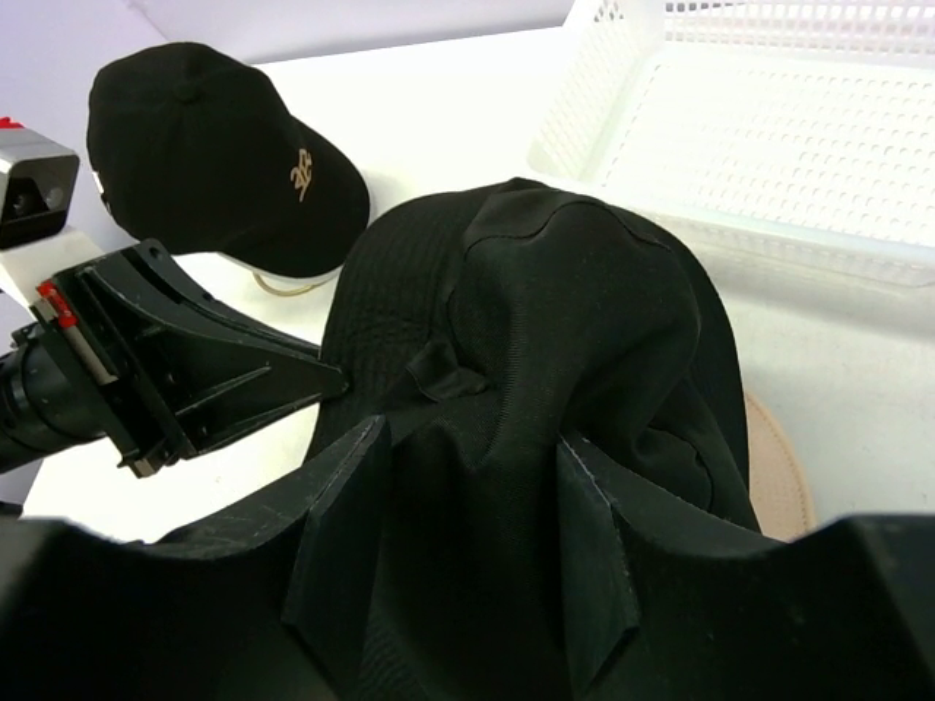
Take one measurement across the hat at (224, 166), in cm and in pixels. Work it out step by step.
Real size ≈ 16.7 cm
Endpoints: (191, 252), (262, 73)
Apparent size = √((262 - 191)² + (252 - 73)²) = 193 px
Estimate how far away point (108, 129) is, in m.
0.447
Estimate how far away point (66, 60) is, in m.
0.716
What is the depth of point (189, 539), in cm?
7.1
